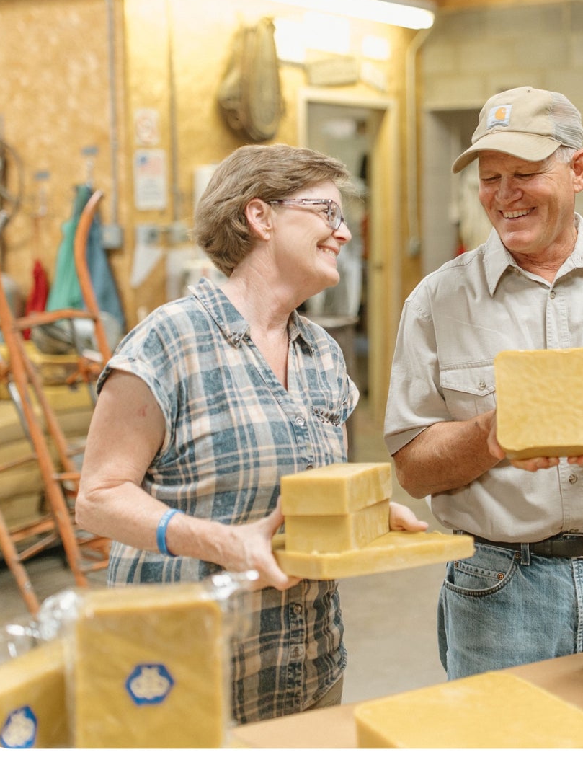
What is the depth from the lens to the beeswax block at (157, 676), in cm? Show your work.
Edge pixels: (150, 585), (149, 748)
Actual size across the view ≈ 17.1 cm
Apparent size = √((150 - 149)² + (748 - 585)²) = 163 px
Focal length ≈ 1100 px
Distance = focal length · actual size / apparent size = 1100 · 17.1 / 163 = 115.4 cm
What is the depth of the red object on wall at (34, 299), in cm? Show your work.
Edge pixels: (41, 262), (26, 339)
Actual size across the view ≈ 37.2 cm
Apparent size = √((41 - 26)² + (339 - 262)²) = 78 px
Distance = focal length · actual size / apparent size = 1100 · 37.2 / 78 = 524.6 cm
